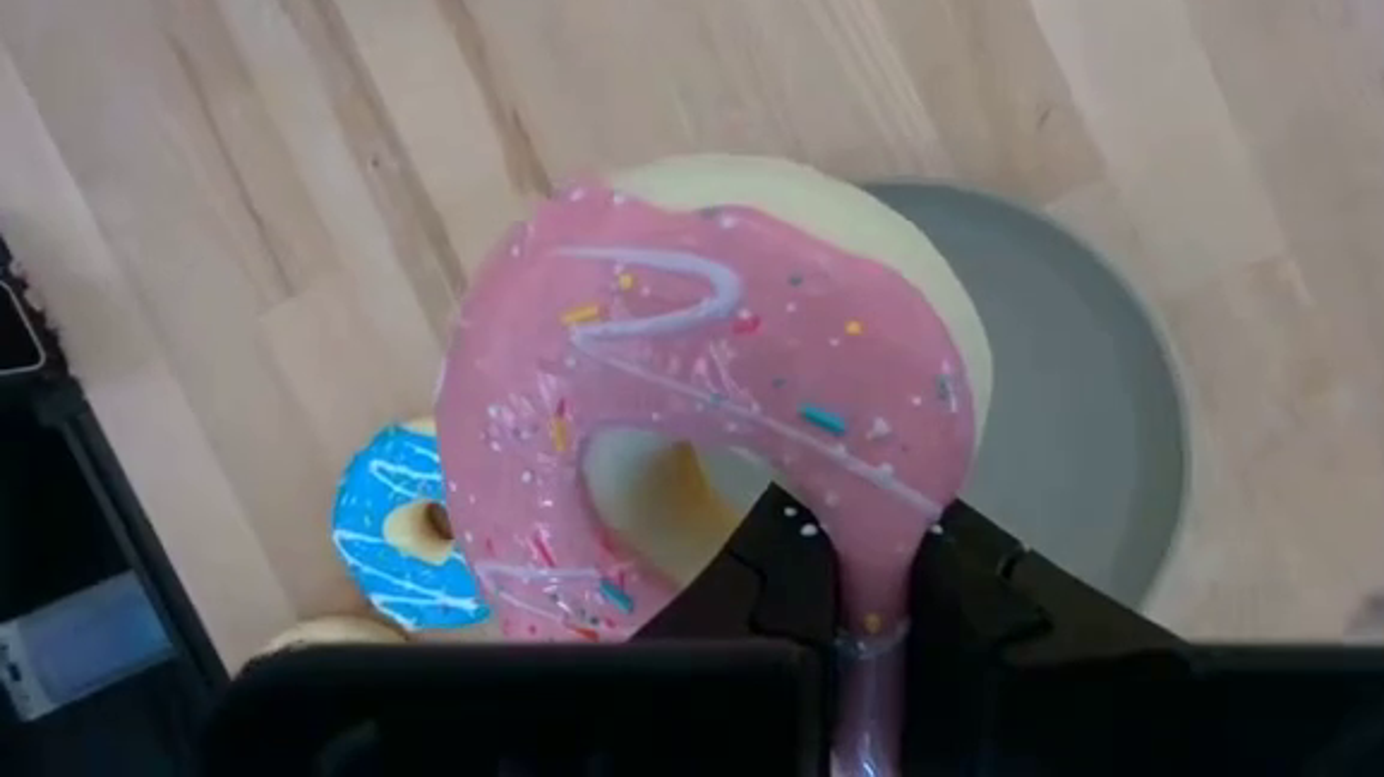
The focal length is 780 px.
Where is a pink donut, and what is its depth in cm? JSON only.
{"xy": [689, 324], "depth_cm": 8.5}
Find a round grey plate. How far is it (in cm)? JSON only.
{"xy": [1080, 478], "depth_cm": 27.2}
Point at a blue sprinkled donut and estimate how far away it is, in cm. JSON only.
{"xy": [401, 559], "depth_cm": 29.9}
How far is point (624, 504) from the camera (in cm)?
10.1
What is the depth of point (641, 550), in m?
0.102
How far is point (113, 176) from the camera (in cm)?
32.2
